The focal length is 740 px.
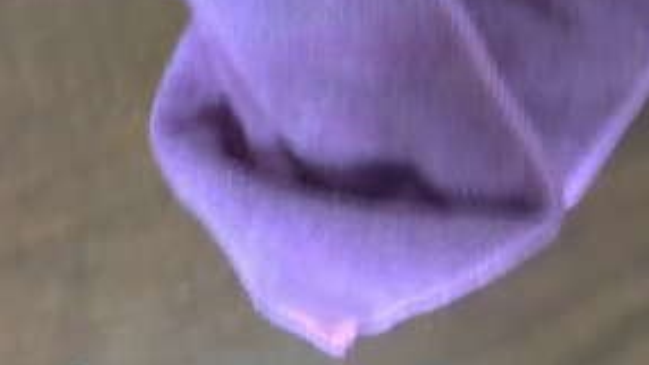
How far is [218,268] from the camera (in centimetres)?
22.2

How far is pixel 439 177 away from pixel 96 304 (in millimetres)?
115

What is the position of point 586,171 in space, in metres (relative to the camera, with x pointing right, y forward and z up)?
(0.069, 0.185, 0.003)

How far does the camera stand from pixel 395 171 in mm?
175

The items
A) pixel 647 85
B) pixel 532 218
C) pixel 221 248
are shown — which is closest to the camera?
pixel 532 218

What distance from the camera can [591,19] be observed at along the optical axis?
188 millimetres

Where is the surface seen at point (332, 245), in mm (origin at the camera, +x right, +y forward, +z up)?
(3, 175, -15)

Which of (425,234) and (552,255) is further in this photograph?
(552,255)

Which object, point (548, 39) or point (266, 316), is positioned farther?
point (266, 316)

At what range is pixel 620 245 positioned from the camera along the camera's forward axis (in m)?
0.197

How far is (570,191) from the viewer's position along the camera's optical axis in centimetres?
18.5

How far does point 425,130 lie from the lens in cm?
17.2

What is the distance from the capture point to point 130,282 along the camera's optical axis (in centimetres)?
22.7

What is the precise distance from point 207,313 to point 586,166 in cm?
11.5

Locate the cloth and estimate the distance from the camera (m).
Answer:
(432, 51), 0.172 m

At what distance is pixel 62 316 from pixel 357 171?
0.105 metres

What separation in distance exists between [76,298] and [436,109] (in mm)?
125

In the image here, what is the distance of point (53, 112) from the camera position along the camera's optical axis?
23.6 cm
